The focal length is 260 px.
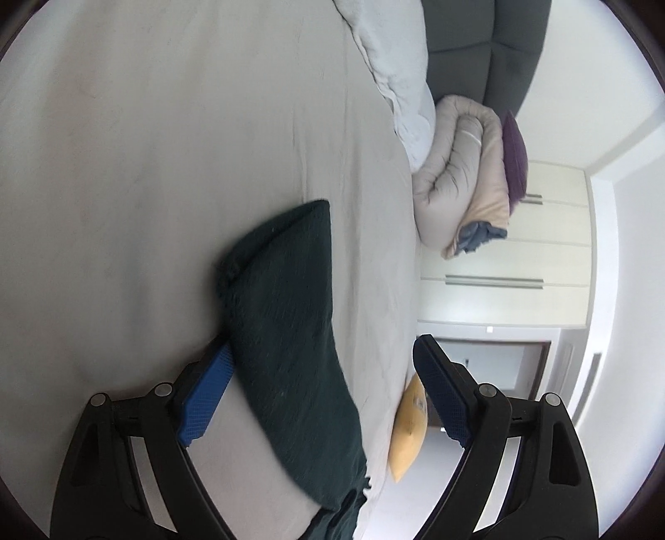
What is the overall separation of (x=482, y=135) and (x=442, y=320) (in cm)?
179.1

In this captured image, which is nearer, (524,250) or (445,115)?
(445,115)

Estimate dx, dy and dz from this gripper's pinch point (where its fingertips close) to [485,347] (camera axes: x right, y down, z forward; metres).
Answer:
(1.513, 0.705, 1.883)

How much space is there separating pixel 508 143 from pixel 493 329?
1.763 m

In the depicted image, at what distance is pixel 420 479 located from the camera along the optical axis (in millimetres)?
1719

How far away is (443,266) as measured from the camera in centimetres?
240.8

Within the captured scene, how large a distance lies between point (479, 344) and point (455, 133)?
193.7 cm

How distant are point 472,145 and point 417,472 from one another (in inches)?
107.66

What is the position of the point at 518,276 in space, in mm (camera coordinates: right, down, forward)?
(1909, 66, 2019)

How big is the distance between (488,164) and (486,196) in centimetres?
16.1

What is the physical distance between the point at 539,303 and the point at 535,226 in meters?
0.759

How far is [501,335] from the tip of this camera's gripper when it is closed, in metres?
2.541

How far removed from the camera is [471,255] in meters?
2.301

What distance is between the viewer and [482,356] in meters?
2.048

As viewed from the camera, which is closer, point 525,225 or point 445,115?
point 445,115

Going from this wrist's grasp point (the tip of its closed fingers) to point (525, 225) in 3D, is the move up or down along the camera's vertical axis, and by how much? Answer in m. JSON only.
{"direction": "up", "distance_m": 0.457}

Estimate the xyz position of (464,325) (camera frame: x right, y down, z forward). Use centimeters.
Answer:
(133.2, 54.0, 215.8)

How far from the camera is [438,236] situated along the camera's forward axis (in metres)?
1.174

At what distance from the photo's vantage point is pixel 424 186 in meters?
1.016

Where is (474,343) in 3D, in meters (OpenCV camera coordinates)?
(1.413, 0.704, 2.081)

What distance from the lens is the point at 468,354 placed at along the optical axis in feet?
6.906

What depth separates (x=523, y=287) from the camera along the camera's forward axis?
6.451 feet

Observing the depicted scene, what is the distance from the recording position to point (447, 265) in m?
2.391

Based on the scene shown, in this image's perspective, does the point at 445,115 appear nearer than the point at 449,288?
Yes
